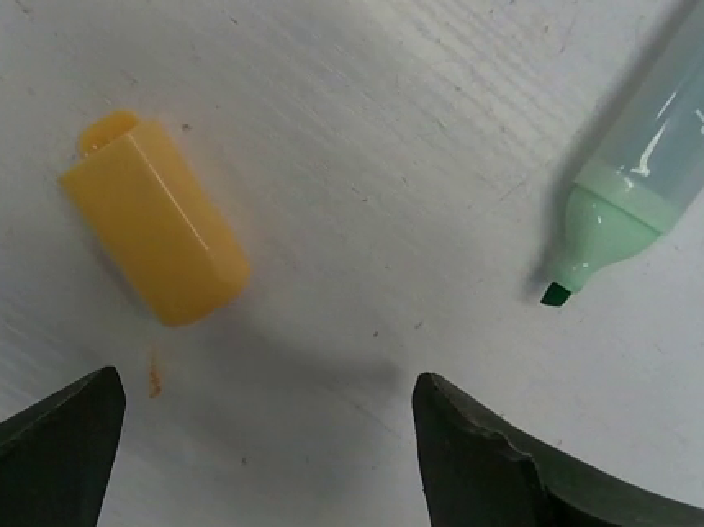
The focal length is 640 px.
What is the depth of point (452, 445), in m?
0.117
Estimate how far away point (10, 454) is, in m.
0.095
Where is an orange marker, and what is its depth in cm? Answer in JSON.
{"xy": [135, 189], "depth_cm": 12.6}
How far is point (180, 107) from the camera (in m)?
0.135
